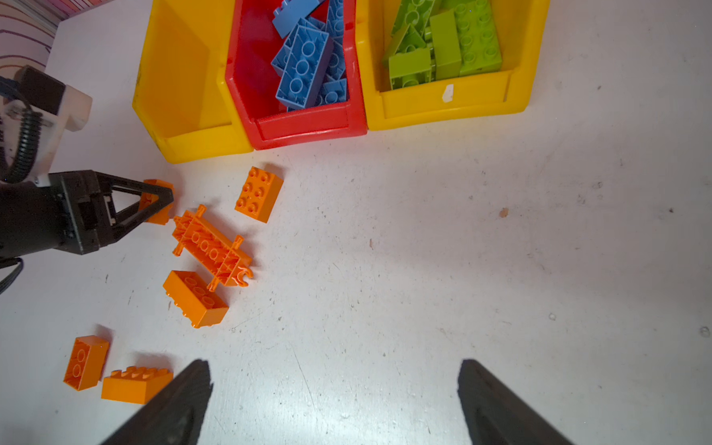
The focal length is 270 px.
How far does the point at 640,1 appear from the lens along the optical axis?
0.772 feet

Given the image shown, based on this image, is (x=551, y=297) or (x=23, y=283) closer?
(x=551, y=297)

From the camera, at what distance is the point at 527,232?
0.222 metres

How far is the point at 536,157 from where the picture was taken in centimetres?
23.1

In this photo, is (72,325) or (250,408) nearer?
(250,408)

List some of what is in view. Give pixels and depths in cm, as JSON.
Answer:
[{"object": "empty yellow container", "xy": [195, 144], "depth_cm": 28.1}, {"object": "red container", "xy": [307, 128], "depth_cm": 25.0}]

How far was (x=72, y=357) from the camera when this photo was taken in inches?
11.44

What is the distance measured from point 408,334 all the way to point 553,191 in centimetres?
15.5

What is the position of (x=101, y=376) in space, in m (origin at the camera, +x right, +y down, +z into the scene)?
(-0.315, 0.178, 0.300)

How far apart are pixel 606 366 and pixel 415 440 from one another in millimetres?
138

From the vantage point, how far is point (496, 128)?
24.3cm

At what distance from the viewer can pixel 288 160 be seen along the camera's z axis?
0.291 meters

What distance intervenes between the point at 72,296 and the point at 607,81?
63.7cm

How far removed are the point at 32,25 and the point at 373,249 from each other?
85.1 cm

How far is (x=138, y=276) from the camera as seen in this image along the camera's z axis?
31.4cm

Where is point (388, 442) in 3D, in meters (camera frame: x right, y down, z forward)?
(0.025, 0.163, 0.215)

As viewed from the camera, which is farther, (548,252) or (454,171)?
(454,171)

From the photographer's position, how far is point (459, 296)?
8.81 inches
